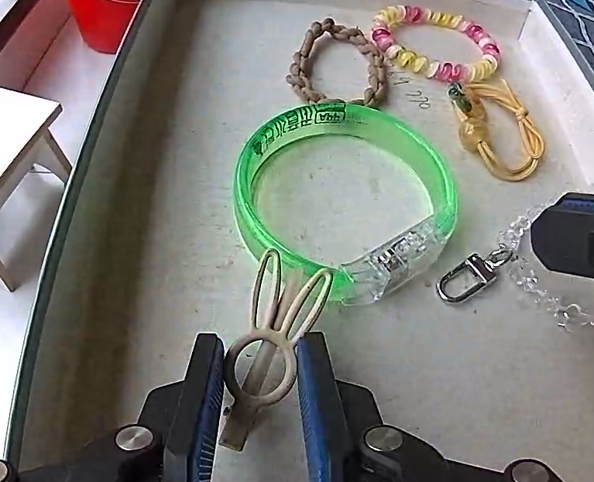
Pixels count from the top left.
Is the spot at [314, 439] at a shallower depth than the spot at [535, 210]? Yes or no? Yes.
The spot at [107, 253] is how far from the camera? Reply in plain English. Maybe 14.3 cm.
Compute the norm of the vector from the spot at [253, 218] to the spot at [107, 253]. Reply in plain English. Close to 4.8 cm.
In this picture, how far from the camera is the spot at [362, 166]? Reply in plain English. 17.8 cm from the camera.
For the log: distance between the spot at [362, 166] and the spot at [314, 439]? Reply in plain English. 11.6 cm or so.
